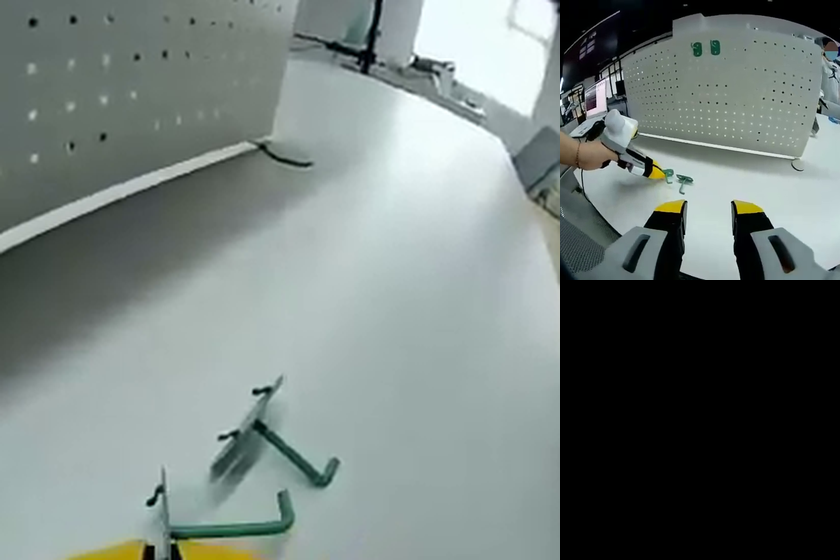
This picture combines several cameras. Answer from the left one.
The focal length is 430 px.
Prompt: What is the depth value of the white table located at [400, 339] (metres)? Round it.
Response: 0.24m

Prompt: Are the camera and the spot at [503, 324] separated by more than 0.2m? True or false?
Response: true

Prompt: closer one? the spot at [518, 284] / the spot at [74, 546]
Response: the spot at [74, 546]

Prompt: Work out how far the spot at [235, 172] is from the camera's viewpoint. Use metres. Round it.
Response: 0.37m

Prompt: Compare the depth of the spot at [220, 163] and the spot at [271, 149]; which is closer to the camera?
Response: the spot at [220, 163]

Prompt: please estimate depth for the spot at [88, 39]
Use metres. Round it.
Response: 0.19m

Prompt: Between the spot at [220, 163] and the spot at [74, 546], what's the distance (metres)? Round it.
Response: 0.33m

